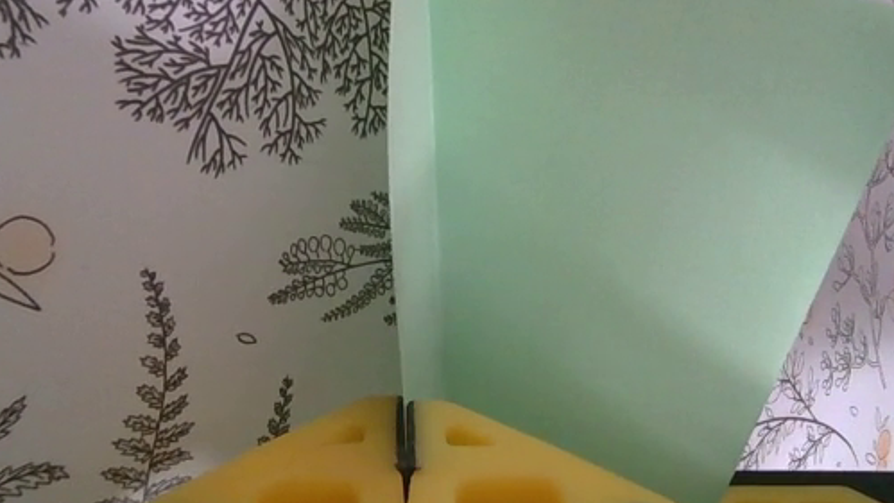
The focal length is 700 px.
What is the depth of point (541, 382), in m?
0.116
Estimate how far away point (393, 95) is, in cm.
10.2
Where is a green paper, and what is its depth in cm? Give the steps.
Location: (638, 138)
Edges: (389, 131), (823, 272)
Size in the image = √((823 − 389)² + (272 − 131)²) = 456 px
Physical size ≈ 6.5 cm
Distance = focal length × physical size ÷ size in the image = 700 × 6.5 ÷ 456 = 10.0 cm
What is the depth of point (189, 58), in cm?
9.6
